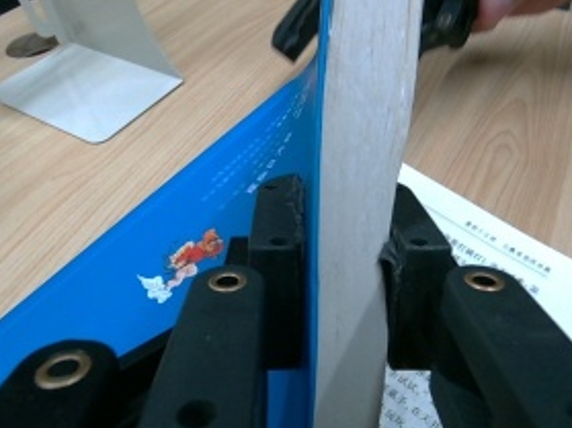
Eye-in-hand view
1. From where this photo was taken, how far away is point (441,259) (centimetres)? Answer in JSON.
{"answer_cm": 8.0}
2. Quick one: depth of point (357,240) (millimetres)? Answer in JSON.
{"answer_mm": 87}
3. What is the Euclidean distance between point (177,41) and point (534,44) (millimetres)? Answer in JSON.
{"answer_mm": 286}
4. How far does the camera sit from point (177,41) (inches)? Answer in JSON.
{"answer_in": 15.1}
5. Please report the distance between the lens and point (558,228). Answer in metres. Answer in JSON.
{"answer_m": 0.217}
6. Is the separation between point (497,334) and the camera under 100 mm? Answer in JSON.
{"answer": true}
